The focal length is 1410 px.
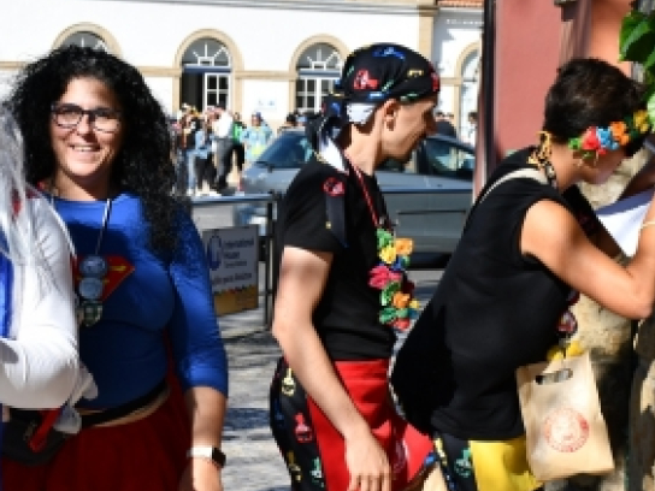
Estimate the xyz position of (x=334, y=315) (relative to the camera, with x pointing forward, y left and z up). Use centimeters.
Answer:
(341, -2, -17)

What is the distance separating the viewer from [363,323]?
11.2 feet

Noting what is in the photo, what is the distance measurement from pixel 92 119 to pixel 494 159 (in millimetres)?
8437

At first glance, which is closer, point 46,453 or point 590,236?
point 46,453

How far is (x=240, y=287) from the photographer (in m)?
10.7

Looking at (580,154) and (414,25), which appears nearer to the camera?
(580,154)

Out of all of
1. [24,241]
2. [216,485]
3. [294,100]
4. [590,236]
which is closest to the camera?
[24,241]

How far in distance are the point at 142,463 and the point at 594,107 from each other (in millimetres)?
1446

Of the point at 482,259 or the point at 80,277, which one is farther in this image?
the point at 482,259

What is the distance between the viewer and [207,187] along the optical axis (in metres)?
27.8

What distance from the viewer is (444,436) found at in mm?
3660

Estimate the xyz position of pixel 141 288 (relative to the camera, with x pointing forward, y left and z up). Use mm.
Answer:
(3077, 409, -94)

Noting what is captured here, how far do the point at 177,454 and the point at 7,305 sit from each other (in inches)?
29.1

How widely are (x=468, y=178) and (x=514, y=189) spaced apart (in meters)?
13.0

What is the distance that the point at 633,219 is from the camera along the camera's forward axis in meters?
3.70

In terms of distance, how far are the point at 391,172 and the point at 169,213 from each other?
517 inches

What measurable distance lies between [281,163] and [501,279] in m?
14.0

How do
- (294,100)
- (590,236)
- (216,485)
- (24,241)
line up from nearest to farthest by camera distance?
(24,241) < (216,485) < (590,236) < (294,100)

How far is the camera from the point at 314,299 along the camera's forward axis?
3319 mm

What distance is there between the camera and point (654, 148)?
3730mm

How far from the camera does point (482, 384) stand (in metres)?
3.63

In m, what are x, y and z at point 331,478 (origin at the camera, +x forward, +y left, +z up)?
(3.42, -0.01, -0.57)

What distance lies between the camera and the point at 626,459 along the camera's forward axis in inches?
210
